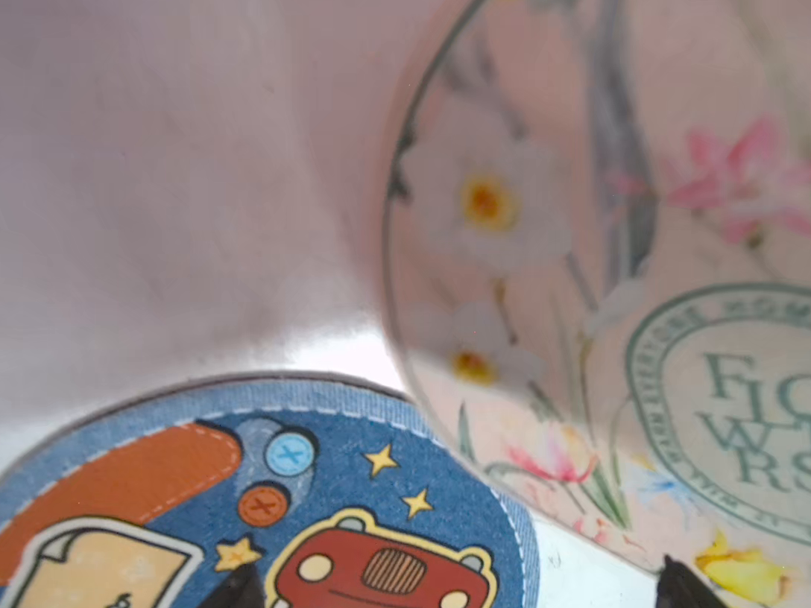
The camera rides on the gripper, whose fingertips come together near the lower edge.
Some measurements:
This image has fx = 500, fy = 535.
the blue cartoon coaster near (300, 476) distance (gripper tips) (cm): 6
